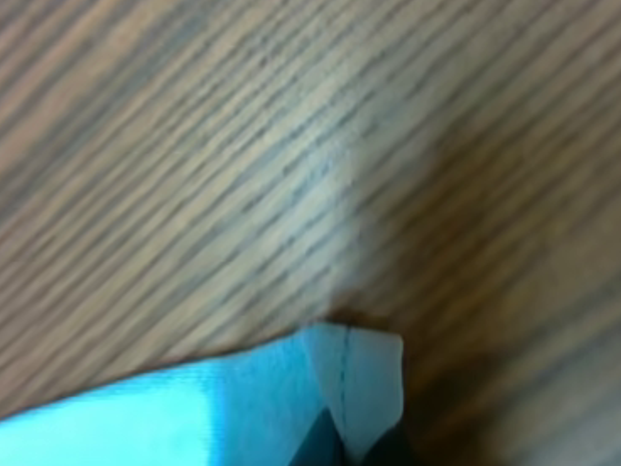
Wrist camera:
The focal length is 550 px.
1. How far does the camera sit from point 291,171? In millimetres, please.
Roughly 103mm
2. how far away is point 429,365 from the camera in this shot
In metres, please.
Roughly 0.100m
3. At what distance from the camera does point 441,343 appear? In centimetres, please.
Roughly 9.9cm
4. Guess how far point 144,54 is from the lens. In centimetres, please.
Roughly 10.7cm
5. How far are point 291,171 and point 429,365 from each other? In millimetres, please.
Roughly 44mm
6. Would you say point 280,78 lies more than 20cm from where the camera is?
No
